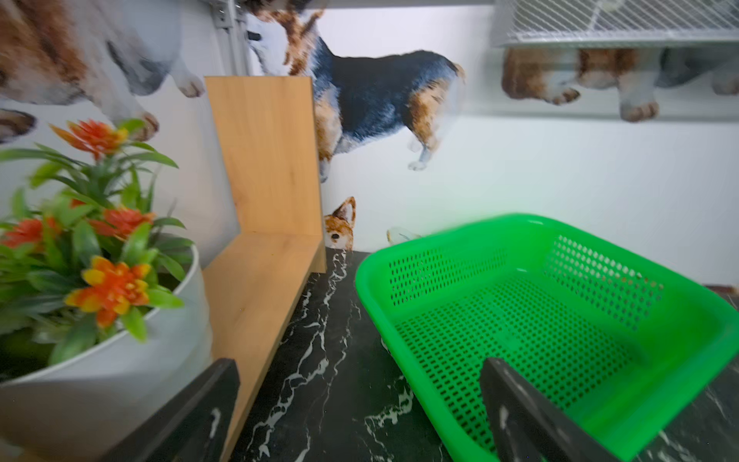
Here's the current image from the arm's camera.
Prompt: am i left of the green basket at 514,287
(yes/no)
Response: yes

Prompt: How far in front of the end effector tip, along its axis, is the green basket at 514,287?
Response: The green basket at 514,287: 11.1in.

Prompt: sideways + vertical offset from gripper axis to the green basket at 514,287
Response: It's 10.2in to the right and 7.8in down.

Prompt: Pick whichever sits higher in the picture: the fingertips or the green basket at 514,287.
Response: In the picture, the green basket at 514,287 appears higher than the fingertips.

